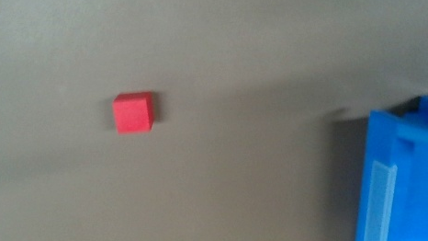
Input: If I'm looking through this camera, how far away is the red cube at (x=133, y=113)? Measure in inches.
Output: 14.3in
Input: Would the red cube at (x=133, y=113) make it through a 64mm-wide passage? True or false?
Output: true
